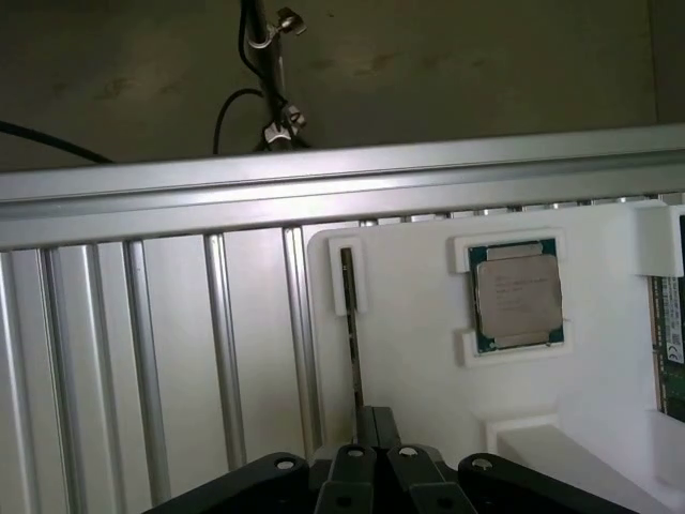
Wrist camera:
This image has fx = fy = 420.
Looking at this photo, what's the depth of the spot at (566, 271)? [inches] 8.6 in
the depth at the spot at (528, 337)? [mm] 205 mm
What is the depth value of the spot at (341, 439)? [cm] 21.2 cm
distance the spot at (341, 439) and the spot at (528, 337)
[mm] 105 mm
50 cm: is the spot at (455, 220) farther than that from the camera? no
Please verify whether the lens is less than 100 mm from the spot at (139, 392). no
